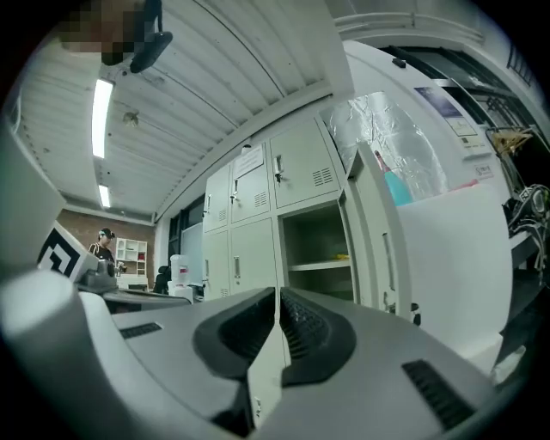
Question: If I drew a straight line from the door near <380, 231> to the spot at pixel <223, 134>, how long would it be?
(A) 663 centimetres (B) 376 centimetres (C) 213 centimetres (D) 121 centimetres
Answer: (C)

Question: If I drew a straight line from the spot at pixel <176, 271> to the spot at pixel <165, 198>, how long would it be?
(A) 232 centimetres (B) 114 centimetres
Answer: (A)

Question: If I drew a straight line from the spot at pixel <174, 202> to the spot at pixel <382, 197>, how long would it be?
(A) 106 centimetres (B) 195 centimetres (C) 359 centimetres
Answer: (C)

Question: If I drew a straight line from the spot at pixel <217, 268> to the spot at pixel <240, 207>, how long would it be?
(A) 38 centimetres (B) 11 centimetres (C) 20 centimetres (D) 6 centimetres
Answer: (A)

Question: Of the spot at pixel <174, 202> and the door near <380, 231>, which one is farther from the camera?
(A) the spot at pixel <174, 202> (B) the door near <380, 231>
Answer: (A)

